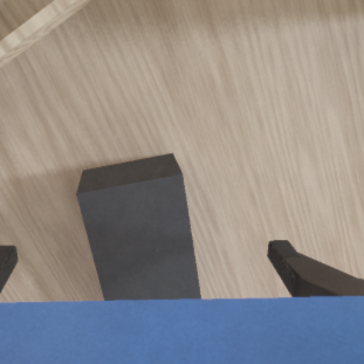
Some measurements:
Question: which one is more distant the spot at pixel (x=60, y=242) or the block at (x=139, y=230)
Answer: spot at pixel (x=60, y=242)

Question: Length of the straight line joining the spot at pixel (x=327, y=245) and the block at (x=139, y=230)? Answer in mm. Number only.
Answer: 104

Question: From the camera, how far is the spot at pixel (x=167, y=144)? Answer in mm. Number only.
Answer: 174

